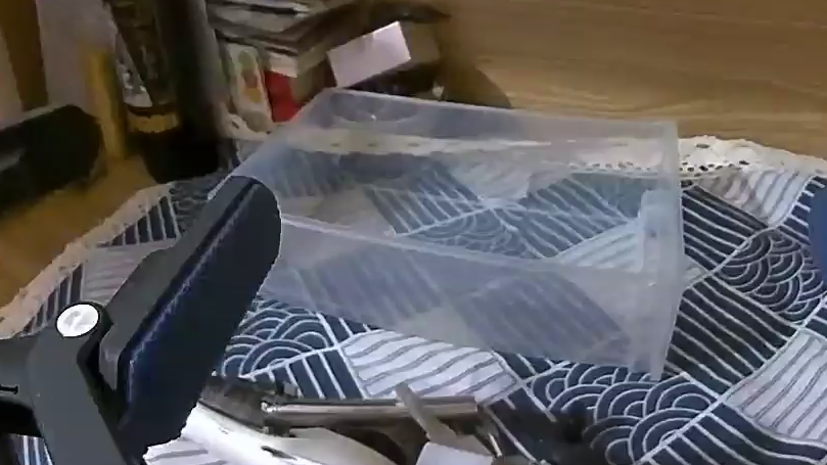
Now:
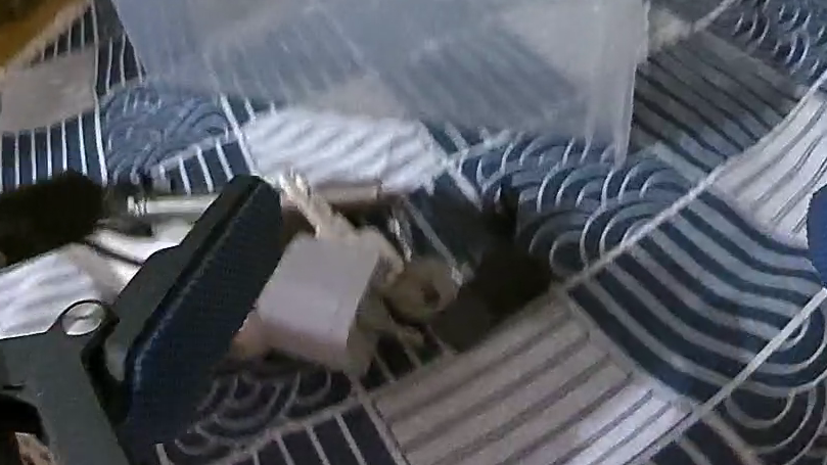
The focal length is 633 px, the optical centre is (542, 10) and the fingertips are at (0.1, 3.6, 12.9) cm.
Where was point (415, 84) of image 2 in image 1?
[486, 317]
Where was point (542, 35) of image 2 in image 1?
[589, 279]
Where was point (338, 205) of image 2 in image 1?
[443, 417]
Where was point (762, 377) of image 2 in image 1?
out of view
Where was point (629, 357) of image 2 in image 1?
out of view
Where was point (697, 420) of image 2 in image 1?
out of view
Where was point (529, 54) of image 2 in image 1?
[578, 295]
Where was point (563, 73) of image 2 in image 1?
[608, 312]
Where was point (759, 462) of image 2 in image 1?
out of view
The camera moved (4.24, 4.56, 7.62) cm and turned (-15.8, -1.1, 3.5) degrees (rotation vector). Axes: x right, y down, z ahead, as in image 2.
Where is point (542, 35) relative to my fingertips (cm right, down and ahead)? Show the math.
In image 1: (589, 279)
Lens distortion: too large to triangulate
Depth by eye ≈ 22.5 cm
Right of the camera = (x - centre x) × depth / focal length = (542 - 542) × 22.5 / 633 = 0.0 cm
Down from the camera = (y - centre y) × depth / focal length = (35 - 10) × 22.5 / 633 = 0.9 cm
Offset = (right, down, depth) - fingertips = (0.0, 0.9, 22.5) - (0.1, 3.6, 12.9) = (-0.1, -2.7, 9.6) cm
Would closing now pinch that exact spot? no
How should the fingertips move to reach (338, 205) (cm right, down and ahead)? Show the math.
In image 1: (443, 417)
Lens distortion: significant, but it mostly cancels in the depth
With the camera's turn undone = (443, 417) rotated by (15.8, 1.1, -3.5) degrees = (484, 206)
Disparity in x = 484 - 338 = 146 px
Pixels from centre = 484 - 542 = -58 px
Depth = (focal length × move right - pixels from centre × move ahead) / disparity = (633 × 4.24 - (-58) × 7.62) / 146 = (2683.92 - (-441.96)) / 146 = 3125.88 / 146 = 21.4 cm
Right of the camera ≈ -7.4 cm
Down from the camera ≈ 7.1 cm
Offset = (right, down, depth) - fingertips = (-7.4, 7.1, 21.4) - (0.1, 3.6, 12.9) = (-7.5, 3.5, 8.5) cm
Would closing now pinch that exact spot? no
